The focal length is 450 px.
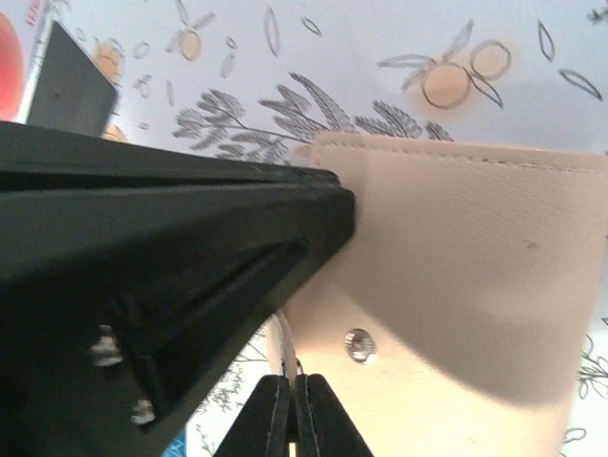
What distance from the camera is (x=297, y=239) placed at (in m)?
0.107

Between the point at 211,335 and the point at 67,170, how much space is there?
47 millimetres

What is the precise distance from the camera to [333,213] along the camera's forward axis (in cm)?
10.6

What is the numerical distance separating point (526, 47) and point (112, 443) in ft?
0.391

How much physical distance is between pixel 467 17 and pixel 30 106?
0.660 feet

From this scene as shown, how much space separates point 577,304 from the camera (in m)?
0.096

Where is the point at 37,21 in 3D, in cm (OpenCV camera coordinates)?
(-12.1, -9.4, 20.0)

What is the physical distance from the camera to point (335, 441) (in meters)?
0.063

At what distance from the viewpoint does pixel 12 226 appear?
2.42 inches

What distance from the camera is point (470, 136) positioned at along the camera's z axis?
110 mm

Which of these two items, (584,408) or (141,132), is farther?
(141,132)

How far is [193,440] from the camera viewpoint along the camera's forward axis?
0.187 metres

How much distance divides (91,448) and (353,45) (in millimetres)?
112

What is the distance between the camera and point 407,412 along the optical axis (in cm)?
11.1

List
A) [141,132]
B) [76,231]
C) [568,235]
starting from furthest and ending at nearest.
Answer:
[141,132]
[568,235]
[76,231]

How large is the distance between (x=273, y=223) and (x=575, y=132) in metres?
0.068

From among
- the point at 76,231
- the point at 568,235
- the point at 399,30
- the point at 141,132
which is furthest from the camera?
the point at 141,132

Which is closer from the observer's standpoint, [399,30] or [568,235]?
[568,235]

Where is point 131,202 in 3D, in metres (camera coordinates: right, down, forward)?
(-0.029, -0.004, 0.075)

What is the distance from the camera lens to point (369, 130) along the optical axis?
0.405ft

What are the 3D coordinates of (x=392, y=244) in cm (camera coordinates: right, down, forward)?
(2.1, 0.4, 10.6)

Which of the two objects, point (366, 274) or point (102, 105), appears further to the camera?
point (102, 105)

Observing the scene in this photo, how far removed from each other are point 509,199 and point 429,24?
49mm
